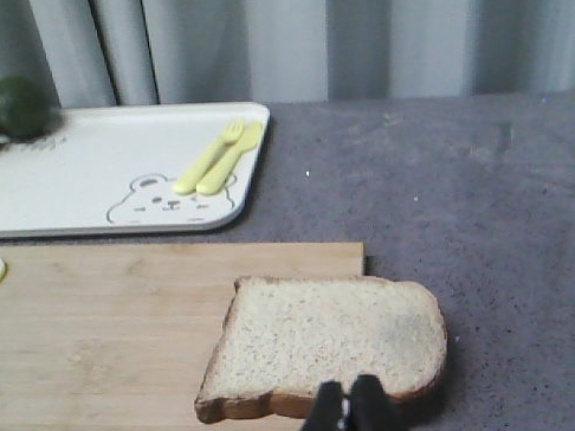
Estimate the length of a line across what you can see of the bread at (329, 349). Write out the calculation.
Actual span ~ 13.8 cm
Edges: (214, 350), (447, 348)
Span in pixels = sqrt((447 - 214)**2 + (350 - 348)**2) = 233 px
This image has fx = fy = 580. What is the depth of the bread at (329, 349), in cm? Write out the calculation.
Distance from the camera = focal length * actual span / span in pixels = 580 * 13.8 / 233 = 34.4 cm
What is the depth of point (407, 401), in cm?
31.8
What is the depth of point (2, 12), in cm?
71.2
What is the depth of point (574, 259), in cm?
44.8
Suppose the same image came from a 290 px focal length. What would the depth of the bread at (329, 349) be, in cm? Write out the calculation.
Distance from the camera = focal length * actual span / span in pixels = 290 * 13.8 / 233 = 17.2 cm
